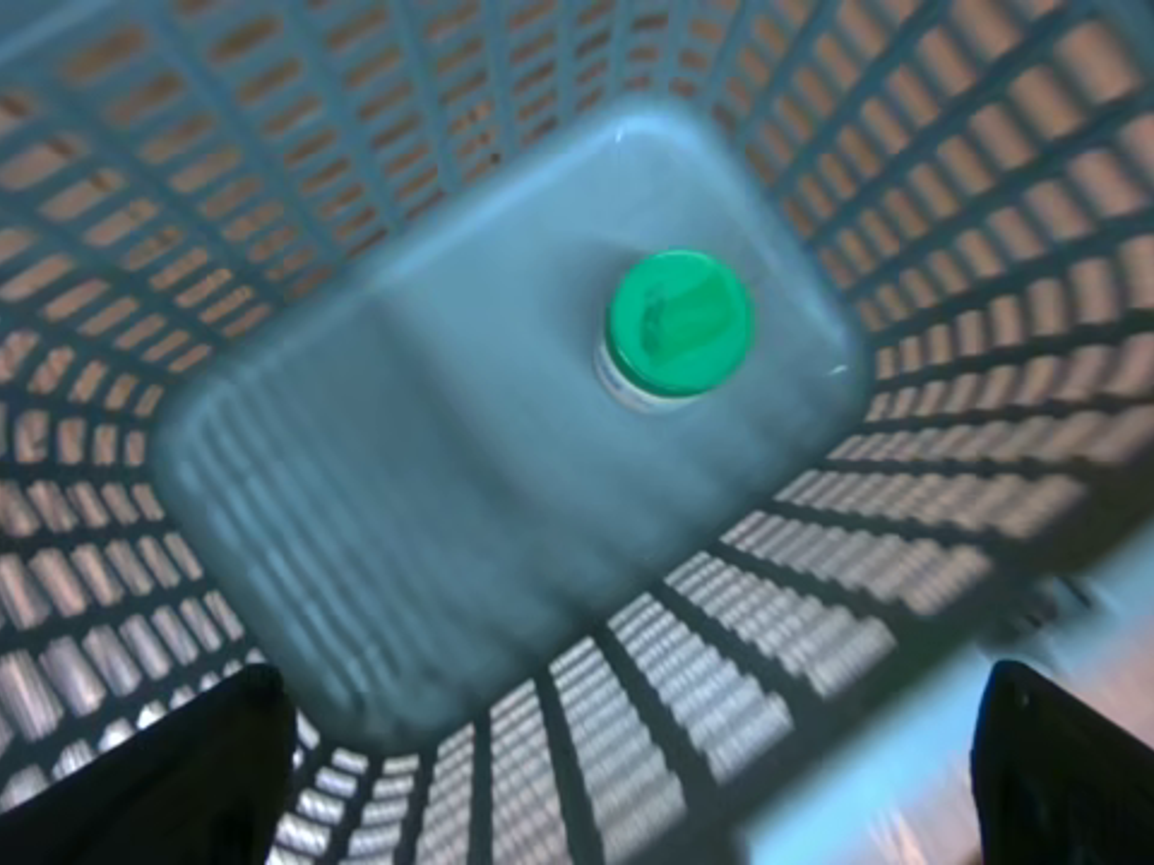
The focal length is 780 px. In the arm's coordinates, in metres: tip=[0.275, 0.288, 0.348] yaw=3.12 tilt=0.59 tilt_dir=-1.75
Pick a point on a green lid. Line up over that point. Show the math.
Green lid: pixel (679, 313)
Spot straight below the gripper: (523, 573)
Gap right in the picture ≈ 0.064 m
Gap up in the picture ≈ 0.120 m
Picture right, in the arm's axes = (cos(yaw), sin(yaw)) = (cos(3.12), sin(3.12)) = (-1.000, 0.022)
Picture up, in the arm's axes = (-sin(yaw), cos(yaw)) = (-0.022, -1.000)
Move = gap right × picture right + gap up × picture up = 0.064 × (-1.000, 0.022) + 0.120 × (-0.022, -1.000) = (-0.067, -0.119) m
New position = tip + move = (0.275, 0.288) + (-0.067, -0.119) = (0.208, 0.169) m
Length of the move = √((-0.067)² + (-0.119)²) = 0.137 m
Already lined up (within 0.02 m)? 0.137 ≥ 0.02, so no
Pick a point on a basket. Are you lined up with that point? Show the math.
Basket: pixel (236, 236)
Spot straight below the gripper: (523, 573)
Gap right in the picture ≈ -0.129 m
Gap up in the picture ≈ 0.145 m
Picture right, in the arm's axes = (cos(yaw), sin(yaw)) = (cos(3.12), sin(3.12)) = (-1.000, 0.022)
Picture up, in the arm's axes = (-sin(yaw), cos(yaw)) = (-0.022, -1.000)
Move = gap right × picture right + gap up × picture up = -0.129 × (-1.000, 0.022) + 0.145 × (-0.022, -1.000) = (0.126, -0.148) m
New position = tip + move = (0.275, 0.288) + (0.126, -0.148) = (0.401, 0.140) m
Length of the move = √(0.126² + (-0.148)²) = 0.194 m
Lined up (within 0.02 m)? 0.194 ≥ 0.02, so no
